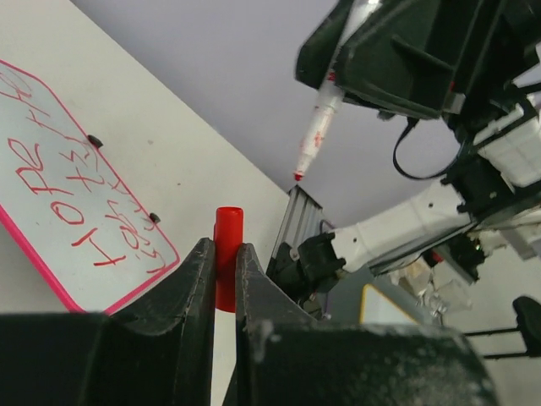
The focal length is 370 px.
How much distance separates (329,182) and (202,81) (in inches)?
14.92

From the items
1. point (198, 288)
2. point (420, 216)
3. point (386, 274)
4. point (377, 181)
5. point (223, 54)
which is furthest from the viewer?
point (386, 274)

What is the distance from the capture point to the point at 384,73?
156 mm

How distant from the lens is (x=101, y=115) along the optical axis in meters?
0.62

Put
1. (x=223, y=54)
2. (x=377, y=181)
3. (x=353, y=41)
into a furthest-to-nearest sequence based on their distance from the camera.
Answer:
1. (x=377, y=181)
2. (x=223, y=54)
3. (x=353, y=41)

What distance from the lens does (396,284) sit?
99.9 cm

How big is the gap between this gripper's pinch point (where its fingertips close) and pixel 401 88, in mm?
108

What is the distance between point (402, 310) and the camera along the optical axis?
95.3 cm

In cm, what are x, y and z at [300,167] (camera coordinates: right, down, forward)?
(1.2, -1.4, 14.8)

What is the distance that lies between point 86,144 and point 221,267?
0.46m

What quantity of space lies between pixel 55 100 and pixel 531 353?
2400mm

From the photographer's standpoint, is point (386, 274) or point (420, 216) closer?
point (420, 216)

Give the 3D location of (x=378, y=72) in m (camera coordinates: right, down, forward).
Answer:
(0.043, -0.053, 0.152)

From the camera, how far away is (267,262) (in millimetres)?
709

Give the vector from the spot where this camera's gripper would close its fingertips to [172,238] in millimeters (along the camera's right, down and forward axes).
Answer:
(-141, 38, 434)

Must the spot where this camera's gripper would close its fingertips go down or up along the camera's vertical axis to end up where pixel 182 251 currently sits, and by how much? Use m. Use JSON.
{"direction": "down", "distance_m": 0.060}

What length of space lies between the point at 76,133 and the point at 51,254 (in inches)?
11.28

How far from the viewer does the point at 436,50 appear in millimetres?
181

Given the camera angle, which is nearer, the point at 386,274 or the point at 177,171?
the point at 177,171

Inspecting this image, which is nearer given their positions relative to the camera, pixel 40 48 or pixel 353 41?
pixel 353 41

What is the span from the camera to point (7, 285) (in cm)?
38.5

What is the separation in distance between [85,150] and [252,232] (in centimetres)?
34.8

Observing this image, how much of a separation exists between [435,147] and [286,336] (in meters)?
0.84

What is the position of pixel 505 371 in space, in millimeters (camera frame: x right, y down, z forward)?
(1397, 1009, 2276)

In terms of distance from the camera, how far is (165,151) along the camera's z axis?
2.224ft

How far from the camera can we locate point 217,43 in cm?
76.1

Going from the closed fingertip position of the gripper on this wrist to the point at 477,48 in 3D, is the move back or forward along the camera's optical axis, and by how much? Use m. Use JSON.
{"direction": "forward", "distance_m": 0.042}
